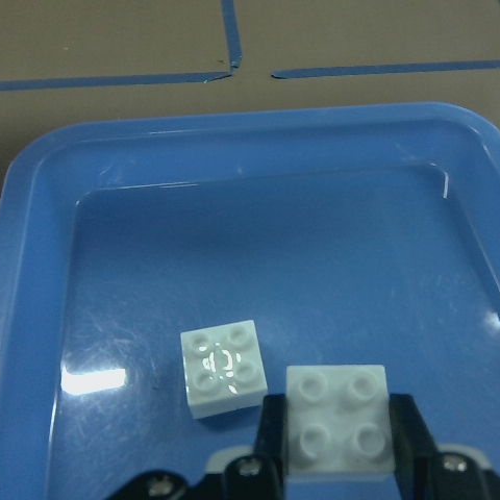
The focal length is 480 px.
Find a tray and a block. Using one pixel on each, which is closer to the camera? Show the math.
Tray: at (379, 234), depth ≈ 26.8 cm
Block: at (224, 375), depth ≈ 19.8 cm
Compare the depths: 19.8 < 26.8
Answer: block
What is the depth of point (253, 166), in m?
0.282
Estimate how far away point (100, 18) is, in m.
0.374
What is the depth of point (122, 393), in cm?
21.1
